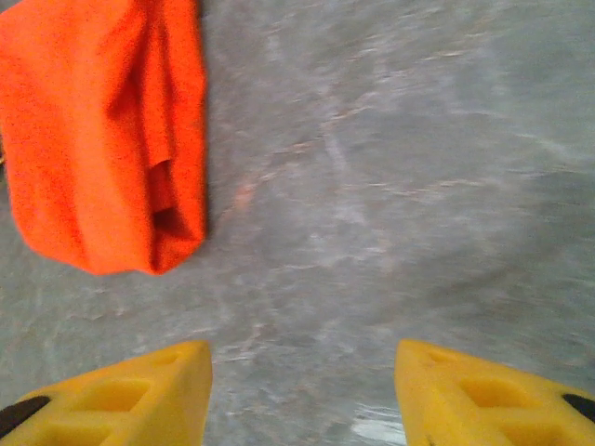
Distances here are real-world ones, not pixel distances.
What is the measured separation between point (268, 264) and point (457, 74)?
0.124 meters

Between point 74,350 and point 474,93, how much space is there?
0.372 m

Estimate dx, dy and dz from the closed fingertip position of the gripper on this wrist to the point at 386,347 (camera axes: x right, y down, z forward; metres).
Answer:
(0.037, 0.020, 0.064)

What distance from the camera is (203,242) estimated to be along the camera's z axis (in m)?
0.222

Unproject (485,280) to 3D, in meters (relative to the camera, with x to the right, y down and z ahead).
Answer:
(0.068, 0.022, 0.134)

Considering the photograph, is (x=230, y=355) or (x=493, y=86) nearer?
(x=493, y=86)

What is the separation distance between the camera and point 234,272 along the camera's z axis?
20.8 cm

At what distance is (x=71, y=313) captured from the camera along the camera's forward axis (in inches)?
12.98

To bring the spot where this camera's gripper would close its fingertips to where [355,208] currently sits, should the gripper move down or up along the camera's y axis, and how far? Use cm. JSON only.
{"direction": "up", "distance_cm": 4.0}

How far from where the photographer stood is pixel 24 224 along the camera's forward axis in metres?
0.265

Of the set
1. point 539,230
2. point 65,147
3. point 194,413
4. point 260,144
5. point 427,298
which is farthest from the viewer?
point 65,147

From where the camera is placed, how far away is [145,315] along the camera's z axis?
26.1cm

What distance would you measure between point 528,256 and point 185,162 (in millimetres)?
171

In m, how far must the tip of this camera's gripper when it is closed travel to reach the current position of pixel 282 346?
0.102

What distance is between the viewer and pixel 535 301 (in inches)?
4.93

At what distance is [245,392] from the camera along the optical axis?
207 millimetres

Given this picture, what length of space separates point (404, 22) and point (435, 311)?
117mm

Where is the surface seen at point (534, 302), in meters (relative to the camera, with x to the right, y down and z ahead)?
(0.081, 0.029, 0.126)

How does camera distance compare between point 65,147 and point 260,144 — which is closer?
point 260,144

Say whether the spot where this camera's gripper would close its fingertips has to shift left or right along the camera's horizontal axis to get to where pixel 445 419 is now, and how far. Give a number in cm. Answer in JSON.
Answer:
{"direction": "right", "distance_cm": 2.5}

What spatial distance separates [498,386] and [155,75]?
0.208 m

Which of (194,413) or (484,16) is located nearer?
(194,413)

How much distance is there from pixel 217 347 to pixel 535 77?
8.09 inches

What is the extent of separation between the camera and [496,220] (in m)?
0.131

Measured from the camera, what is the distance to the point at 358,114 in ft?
0.525

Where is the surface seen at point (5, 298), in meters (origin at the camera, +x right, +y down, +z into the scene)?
(-0.350, 0.093, 0.425)

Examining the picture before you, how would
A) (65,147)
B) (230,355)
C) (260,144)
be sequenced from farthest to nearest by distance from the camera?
(65,147) > (230,355) > (260,144)
